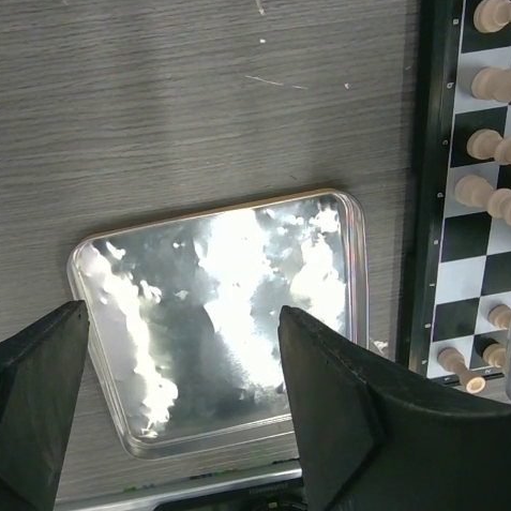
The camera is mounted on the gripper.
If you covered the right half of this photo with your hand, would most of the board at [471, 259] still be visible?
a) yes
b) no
b
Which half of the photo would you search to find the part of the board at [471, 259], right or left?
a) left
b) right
b
